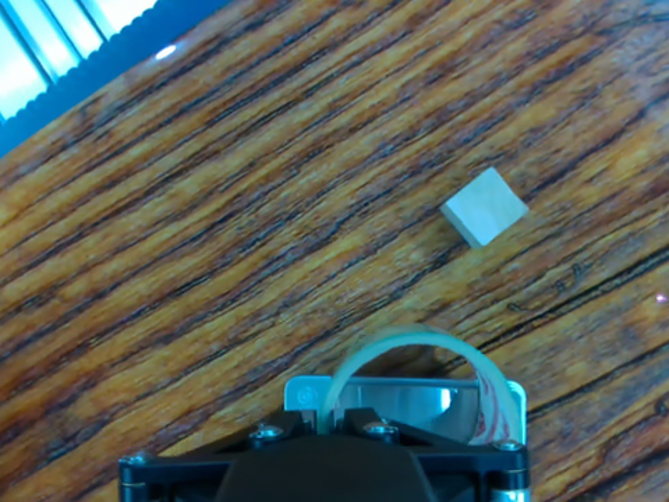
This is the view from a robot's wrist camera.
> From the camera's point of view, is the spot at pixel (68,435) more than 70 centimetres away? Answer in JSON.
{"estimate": false}
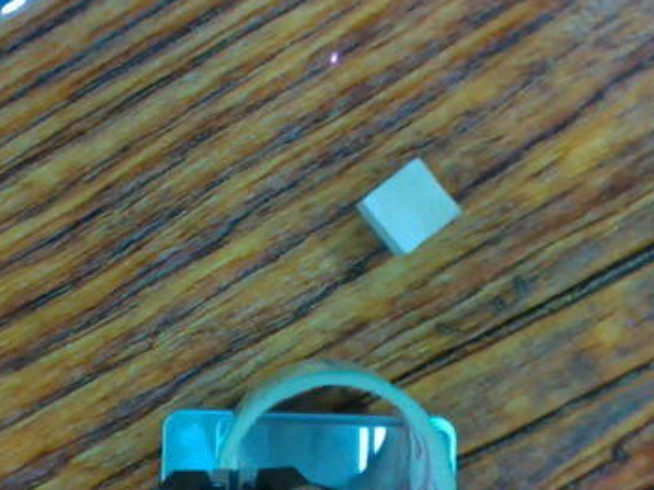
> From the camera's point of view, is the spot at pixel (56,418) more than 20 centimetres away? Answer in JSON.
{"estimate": true}
